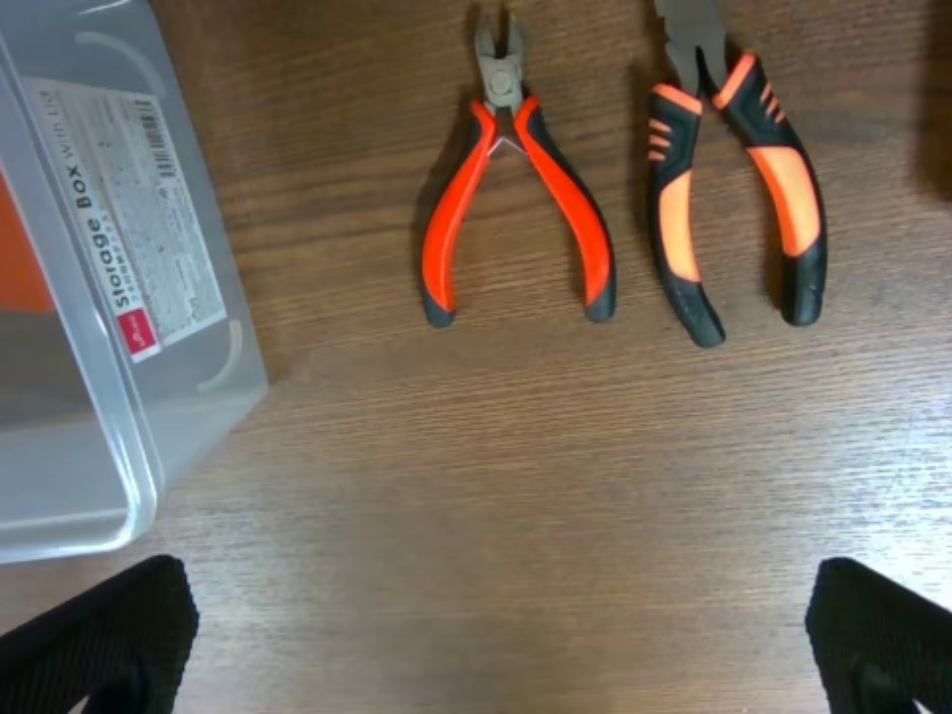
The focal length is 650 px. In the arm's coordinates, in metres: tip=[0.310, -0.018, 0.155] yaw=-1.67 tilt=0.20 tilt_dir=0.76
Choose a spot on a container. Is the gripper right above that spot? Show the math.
Container: at (74, 338)
Where the gripper would land: (565, 321)
Gap right in the picture ≈ -0.125 m
Gap up in the picture ≈ 0.015 m, ignoring height (the point only appears below the landing spot because of the viewpoint)
Picture right, in the arm's axes = (cos(yaw), sin(yaw)) = (cos(-1.67), sin(-1.67)) = (-0.099, -0.995)
Picture up, in the arm's axes = (-sin(yaw), cos(yaw)) = (0.995, -0.099)
Move = gap right · picture right + gap up · picture up = -0.125 · (-0.099, -0.995) + 0.015 · (0.995, -0.099) = (0.027, 0.123) m
Goal = tip + move = (0.310, -0.018) + (0.027, 0.123) = (0.337, 0.105) m
Length of the move = √(0.027² + 0.123²) = 0.126 m
Lined up (within 0.02 m)? 0.126 ≥ 0.02, so no
